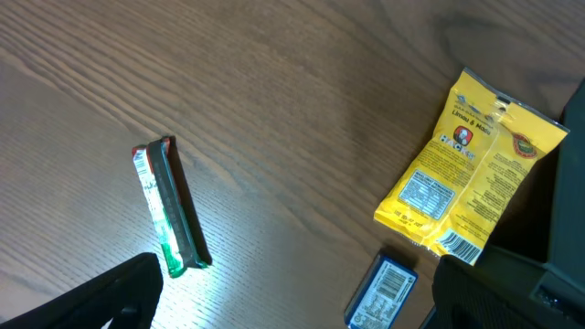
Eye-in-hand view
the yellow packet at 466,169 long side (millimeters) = 166
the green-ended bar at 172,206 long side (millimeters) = 128
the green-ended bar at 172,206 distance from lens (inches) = 11.3
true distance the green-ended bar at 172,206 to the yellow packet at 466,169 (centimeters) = 28.1
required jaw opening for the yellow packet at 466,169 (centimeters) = 9.4
